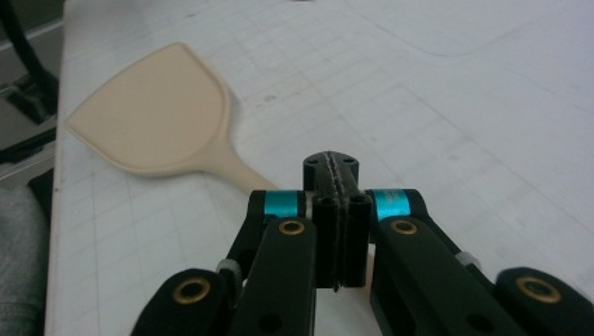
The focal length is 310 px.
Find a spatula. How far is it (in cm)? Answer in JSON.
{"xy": [159, 118], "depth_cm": 22.9}
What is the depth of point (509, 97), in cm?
17.9
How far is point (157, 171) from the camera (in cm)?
19.4
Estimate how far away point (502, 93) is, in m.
0.182
